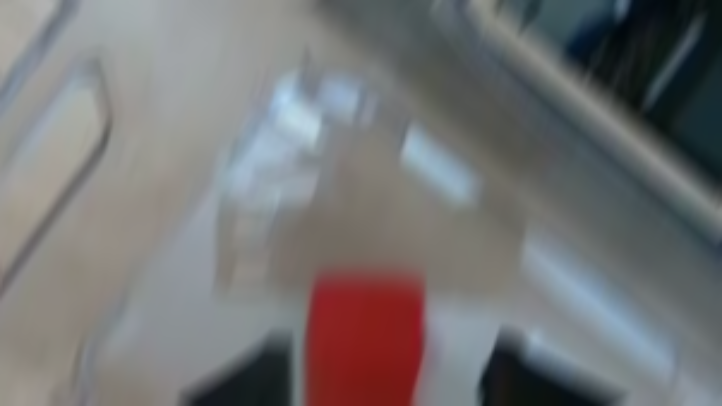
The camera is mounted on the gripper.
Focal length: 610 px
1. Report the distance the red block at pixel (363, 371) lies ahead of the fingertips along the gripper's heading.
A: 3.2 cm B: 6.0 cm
B: 6.0 cm
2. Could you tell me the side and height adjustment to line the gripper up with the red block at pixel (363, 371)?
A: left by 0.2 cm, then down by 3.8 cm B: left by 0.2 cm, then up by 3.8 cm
A: left by 0.2 cm, then down by 3.8 cm
